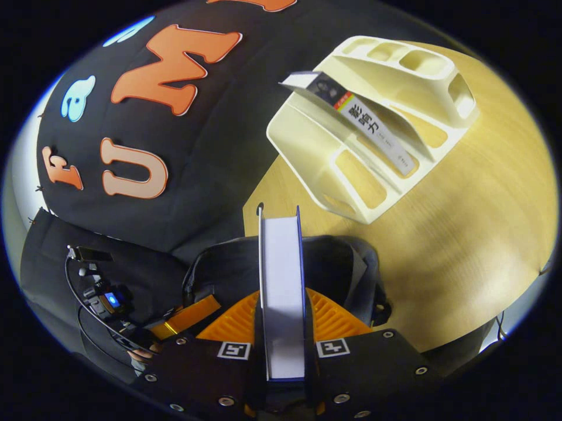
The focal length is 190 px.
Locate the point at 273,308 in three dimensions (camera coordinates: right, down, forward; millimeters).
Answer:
(-5, 77, 114)

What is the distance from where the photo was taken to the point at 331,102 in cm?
16.0

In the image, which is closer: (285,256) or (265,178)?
(285,256)

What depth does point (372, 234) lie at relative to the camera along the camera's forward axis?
31.0cm

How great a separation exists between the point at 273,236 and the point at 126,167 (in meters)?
0.714

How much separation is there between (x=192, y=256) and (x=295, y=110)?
0.967 metres

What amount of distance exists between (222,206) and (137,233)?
523 millimetres

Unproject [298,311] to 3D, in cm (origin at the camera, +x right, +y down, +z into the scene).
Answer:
(1.3, 7.9, 11.2)

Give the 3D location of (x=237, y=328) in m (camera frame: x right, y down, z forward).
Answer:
(-0.024, 0.075, 0.084)

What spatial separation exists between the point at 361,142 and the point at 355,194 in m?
0.138

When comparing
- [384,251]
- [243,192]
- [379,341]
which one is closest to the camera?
[379,341]

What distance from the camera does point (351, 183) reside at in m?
0.380

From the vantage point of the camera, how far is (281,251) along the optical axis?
0.448ft

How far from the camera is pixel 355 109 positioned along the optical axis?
16.8cm

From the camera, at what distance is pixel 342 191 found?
0.388m

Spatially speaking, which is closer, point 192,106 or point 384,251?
point 384,251

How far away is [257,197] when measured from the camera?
754 mm

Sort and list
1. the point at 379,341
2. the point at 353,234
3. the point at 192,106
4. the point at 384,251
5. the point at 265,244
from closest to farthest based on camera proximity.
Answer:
the point at 379,341
the point at 265,244
the point at 384,251
the point at 353,234
the point at 192,106

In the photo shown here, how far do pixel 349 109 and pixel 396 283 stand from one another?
0.289 m

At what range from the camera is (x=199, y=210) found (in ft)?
2.653

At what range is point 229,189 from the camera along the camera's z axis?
76.3cm

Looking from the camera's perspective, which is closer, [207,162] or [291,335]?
[291,335]

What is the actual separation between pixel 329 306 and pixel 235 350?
7.1cm
